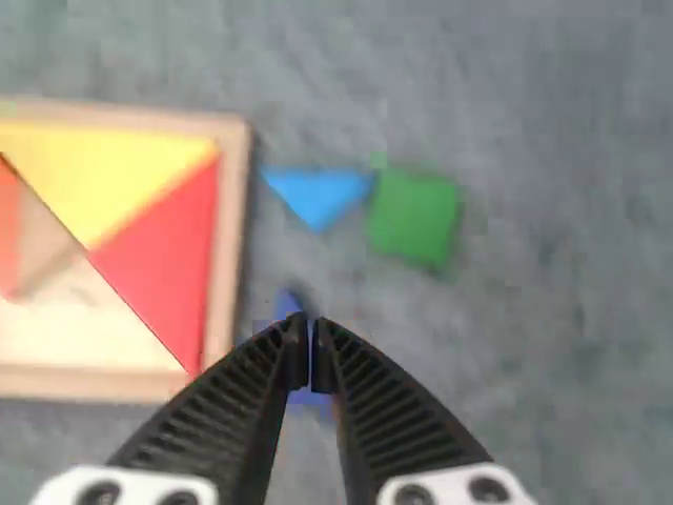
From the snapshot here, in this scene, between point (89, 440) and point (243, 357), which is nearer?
point (243, 357)

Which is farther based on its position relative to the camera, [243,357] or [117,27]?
[117,27]

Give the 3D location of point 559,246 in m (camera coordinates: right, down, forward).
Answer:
(0.101, 0.000, 0.212)

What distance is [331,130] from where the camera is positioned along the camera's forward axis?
0.204 m

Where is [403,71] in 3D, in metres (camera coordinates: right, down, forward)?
(0.031, -0.075, 0.205)

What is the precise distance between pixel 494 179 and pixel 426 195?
0.032 m

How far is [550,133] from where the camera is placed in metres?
0.210

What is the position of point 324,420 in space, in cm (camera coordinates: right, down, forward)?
(-0.3, 7.6, 21.0)

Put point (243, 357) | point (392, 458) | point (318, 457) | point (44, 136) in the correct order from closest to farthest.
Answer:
point (392, 458), point (243, 357), point (44, 136), point (318, 457)

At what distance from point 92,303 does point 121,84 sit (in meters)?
0.091

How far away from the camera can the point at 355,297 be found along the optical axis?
8.23 inches

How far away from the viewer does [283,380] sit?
10.8 cm

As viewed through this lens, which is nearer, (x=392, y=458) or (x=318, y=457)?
(x=392, y=458)

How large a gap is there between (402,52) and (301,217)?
83mm

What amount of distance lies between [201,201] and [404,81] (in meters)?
0.100

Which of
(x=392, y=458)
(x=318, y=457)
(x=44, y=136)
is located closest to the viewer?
(x=392, y=458)

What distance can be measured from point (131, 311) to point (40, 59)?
11.1 centimetres

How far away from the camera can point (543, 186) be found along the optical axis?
0.691ft

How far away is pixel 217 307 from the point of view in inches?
7.67

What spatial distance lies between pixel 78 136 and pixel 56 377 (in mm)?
96

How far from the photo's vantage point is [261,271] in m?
0.206

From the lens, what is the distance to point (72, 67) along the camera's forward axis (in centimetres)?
19.8

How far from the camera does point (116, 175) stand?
190mm
